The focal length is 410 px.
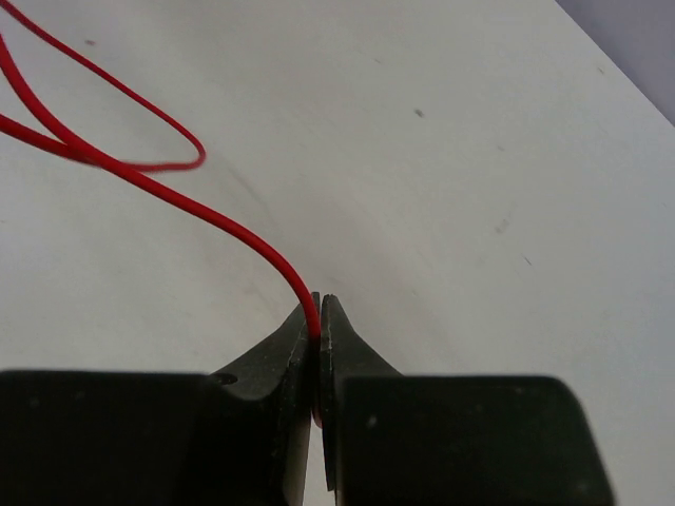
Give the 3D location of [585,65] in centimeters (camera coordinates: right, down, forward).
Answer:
(23.5, -18.4, 38.7)

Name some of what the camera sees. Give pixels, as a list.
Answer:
- cord (211,217)

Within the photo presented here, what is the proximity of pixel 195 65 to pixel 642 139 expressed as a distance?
0.395m

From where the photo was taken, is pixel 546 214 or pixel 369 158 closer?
pixel 369 158

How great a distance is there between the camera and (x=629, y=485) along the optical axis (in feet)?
0.928

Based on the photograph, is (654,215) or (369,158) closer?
(369,158)

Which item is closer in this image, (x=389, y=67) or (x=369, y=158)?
(x=369, y=158)

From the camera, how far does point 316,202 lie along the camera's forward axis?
0.291 meters

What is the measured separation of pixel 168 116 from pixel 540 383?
0.305 metres

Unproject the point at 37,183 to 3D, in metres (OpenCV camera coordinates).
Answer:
(-0.188, -0.047, 0.255)

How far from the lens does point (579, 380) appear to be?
0.297 meters

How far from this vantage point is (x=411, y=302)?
28.6 cm

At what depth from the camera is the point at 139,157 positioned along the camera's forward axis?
0.274m

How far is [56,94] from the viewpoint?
27.3 cm

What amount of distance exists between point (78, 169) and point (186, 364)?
0.472 feet

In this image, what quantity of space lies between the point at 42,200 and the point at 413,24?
0.318m

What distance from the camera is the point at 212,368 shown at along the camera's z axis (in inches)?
9.75

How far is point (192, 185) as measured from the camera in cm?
27.6
